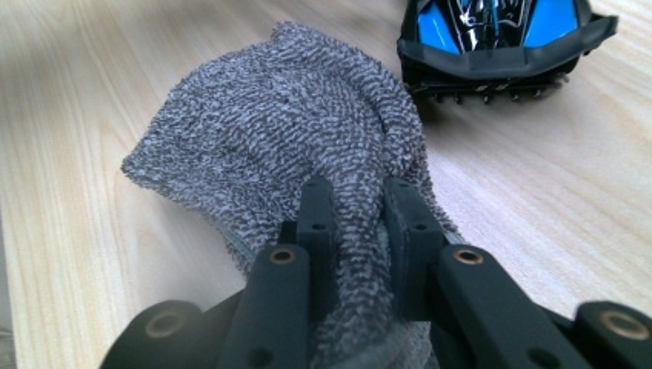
camera range to point column 395, row 66 - 161 mm
Euclidean distance point column 279, row 152 to point column 354, row 232 - 33 mm
nearest pick (point column 322, row 223, point column 231, row 159) - Point column 322, row 223
nearer of point column 279, row 152 and point column 19, row 325 - Point column 279, row 152
point column 588, row 255 camera distance - 109 mm
